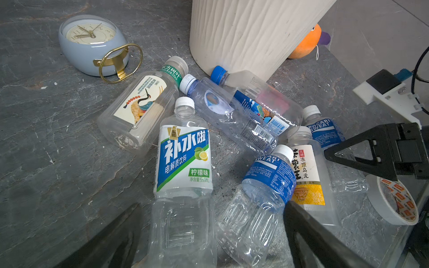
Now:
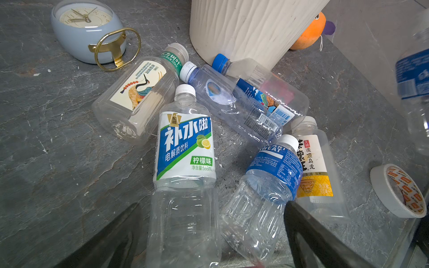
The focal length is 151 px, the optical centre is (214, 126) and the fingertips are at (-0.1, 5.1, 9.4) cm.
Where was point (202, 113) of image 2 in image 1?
[200, 125]
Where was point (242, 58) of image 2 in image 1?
[240, 70]
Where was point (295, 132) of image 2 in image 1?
[290, 141]
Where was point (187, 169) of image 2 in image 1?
[185, 181]
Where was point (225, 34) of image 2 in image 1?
[223, 48]
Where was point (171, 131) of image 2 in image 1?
[171, 144]
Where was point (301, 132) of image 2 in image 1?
[297, 141]
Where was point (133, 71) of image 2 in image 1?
[136, 86]
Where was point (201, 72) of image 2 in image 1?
[200, 84]
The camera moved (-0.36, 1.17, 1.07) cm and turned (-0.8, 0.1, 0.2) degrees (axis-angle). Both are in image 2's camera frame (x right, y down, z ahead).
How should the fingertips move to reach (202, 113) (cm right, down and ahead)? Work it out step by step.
Match in image 1: (200, 125)
Lens distortion: small
Corrected for the turn = (200, 125) rotated by (0.8, -0.1, -0.2) degrees = (200, 123)
Disparity in y = 123 − 113 = 10 px
Pixels from centre = 123 − 126 = -3 px
Depth = (focal length × move down − pixels from centre × move ahead) ÷ disparity = (151 × 1.17 − (-3) × 1.07) ÷ 10 = (176.67 − (-3.21)) ÷ 10 = 179.88 ÷ 10 = 18.0 cm
Right of the camera = (x − centre x) × depth ÷ focal length = (202 − 214) × 18.0 ÷ 151 = -1.4 cm
Down from the camera = (y − centre y) × depth ÷ focal length = (113 − 126) × 18.0 ÷ 151 = -1.5 cm
From the fingertips = (right, down, depth) − fingertips = (-1.4, -1.5, 18.0) − (-0.1, 5.1, 9.4) = (-1.3, -6.6, 8.6) cm
Between the fingers? no
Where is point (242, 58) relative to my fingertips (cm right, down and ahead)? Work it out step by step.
Match in image 1: (240, 70)
Lens distortion: small, but non-square pixels can throw off triangulation
Depth by eye ≈ 27.8 cm
Right of the camera ≈ 5.2 cm
Down from the camera ≈ -11.8 cm
From the fingertips = (right, down, depth) − fingertips = (5.2, -11.8, 27.8) − (-0.1, 5.1, 9.4) = (5.3, -16.9, 18.4) cm
Between the fingers? no
